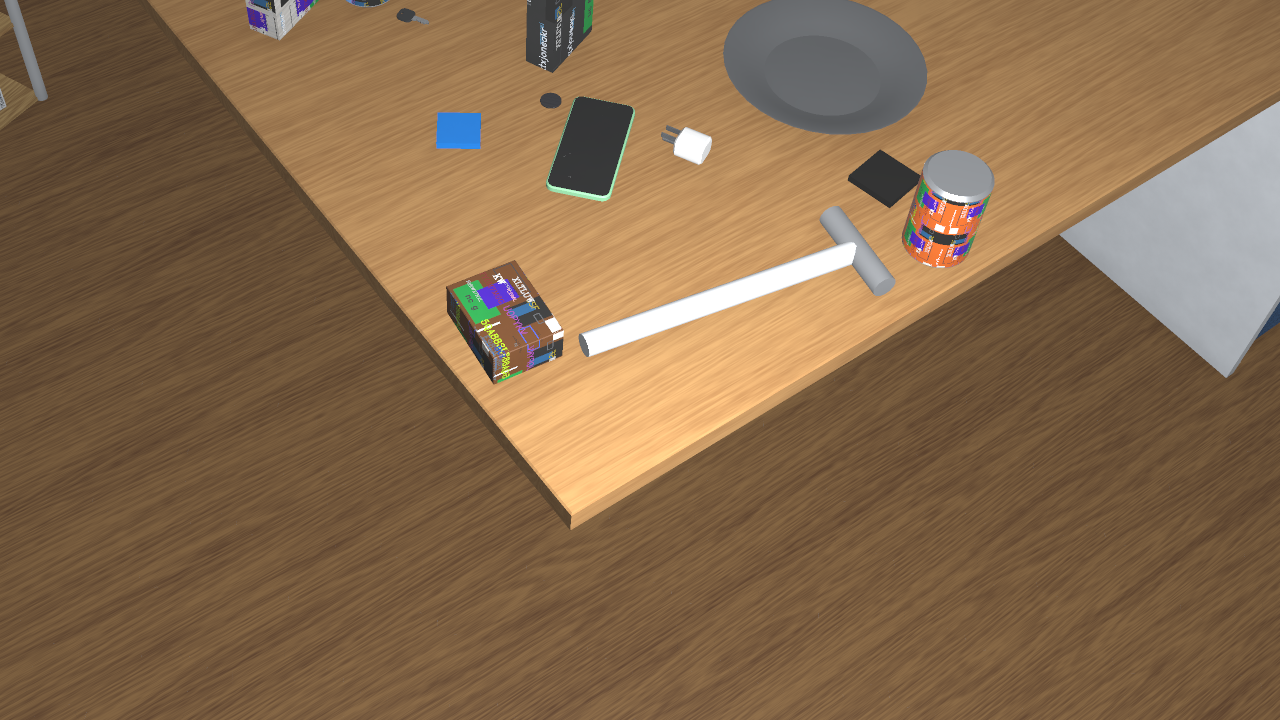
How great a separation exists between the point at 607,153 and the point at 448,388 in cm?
100.8

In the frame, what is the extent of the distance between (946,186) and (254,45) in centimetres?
80.4

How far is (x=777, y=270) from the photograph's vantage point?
154.7 centimetres

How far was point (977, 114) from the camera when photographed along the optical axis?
5.740 ft

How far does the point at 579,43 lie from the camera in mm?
1769

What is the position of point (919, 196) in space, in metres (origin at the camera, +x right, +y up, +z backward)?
(0.288, 0.169, -1.548)

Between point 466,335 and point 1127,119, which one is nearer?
point 466,335

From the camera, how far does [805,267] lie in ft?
5.10

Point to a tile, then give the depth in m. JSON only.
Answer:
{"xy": [884, 178], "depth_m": 1.663}

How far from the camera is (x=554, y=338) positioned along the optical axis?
1459mm

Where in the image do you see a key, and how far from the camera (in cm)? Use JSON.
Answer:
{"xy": [410, 16], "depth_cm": 177.3}

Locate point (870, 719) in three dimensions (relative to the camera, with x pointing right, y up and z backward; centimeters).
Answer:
(34.8, -54.3, -226.7)

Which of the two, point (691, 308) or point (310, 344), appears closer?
point (691, 308)

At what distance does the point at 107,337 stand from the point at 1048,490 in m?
1.63

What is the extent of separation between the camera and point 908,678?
91.06 inches

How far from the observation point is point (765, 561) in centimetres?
241.9

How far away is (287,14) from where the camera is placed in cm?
172.8

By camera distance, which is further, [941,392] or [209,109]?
[209,109]

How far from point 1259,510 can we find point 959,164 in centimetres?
132.6
